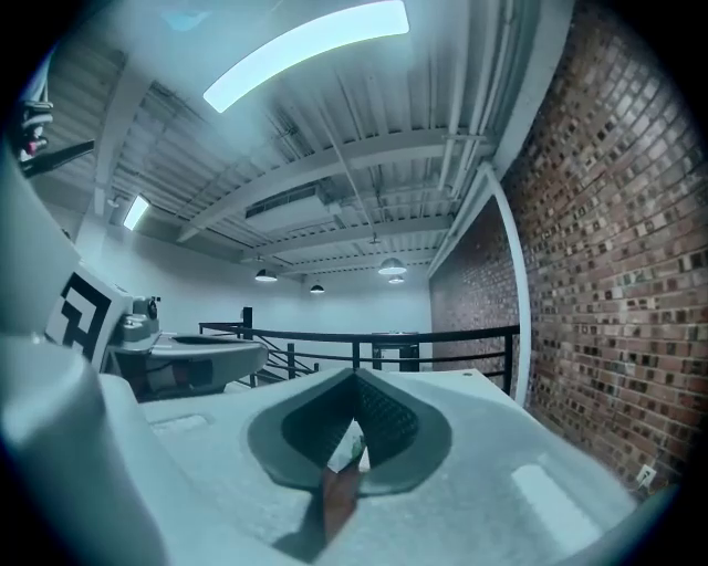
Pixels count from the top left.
1. I want to know how far pixel (306, 195) is from the camera. Report lengths in meters.
2.07
2. Work out which of pixel (389, 304) and pixel (462, 297) is closer to the camera.
pixel (462, 297)
3. Looking at this photo, what's the depth of pixel (242, 266)? Report lengths in meters.
4.43
4. So how far away from us is pixel (225, 232) in this picture? Report lengths in meters.
3.25
5. Which is nearer to the camera, would you say: pixel (477, 148) or pixel (398, 189)?
pixel (477, 148)
6. What distance separates pixel (462, 297) from pixel (477, 148)? Report lengths in meters.
2.45
7. If I drew a straight line from pixel (242, 266) to pixel (398, 189), how long would it be? Report lengths in meters.
4.69
